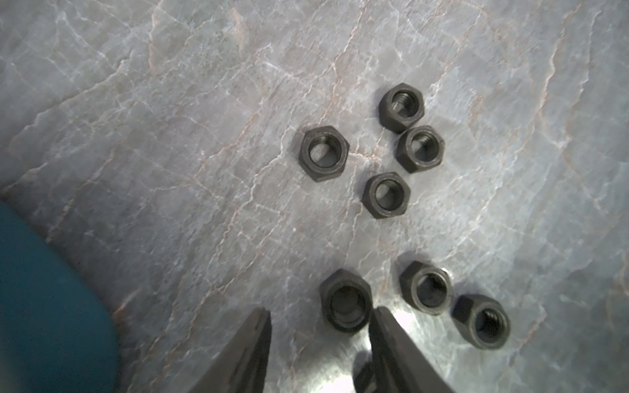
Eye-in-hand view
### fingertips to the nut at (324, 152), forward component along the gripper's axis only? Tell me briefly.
Roughly 0.055 m ahead of the tips.

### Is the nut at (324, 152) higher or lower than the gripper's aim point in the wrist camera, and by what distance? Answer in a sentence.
The nut at (324, 152) is 0.052 m up.

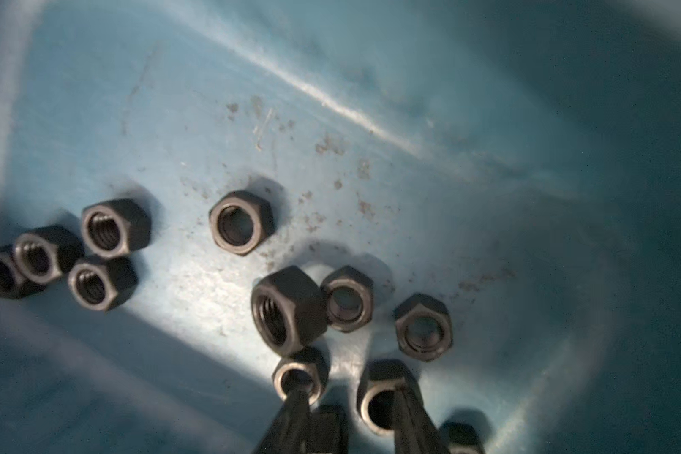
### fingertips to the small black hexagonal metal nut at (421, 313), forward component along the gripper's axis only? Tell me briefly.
Roughly 0.009 m ahead of the tips.

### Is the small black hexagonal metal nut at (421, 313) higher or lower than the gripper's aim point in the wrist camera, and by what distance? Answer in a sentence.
The small black hexagonal metal nut at (421, 313) is 0.031 m up.

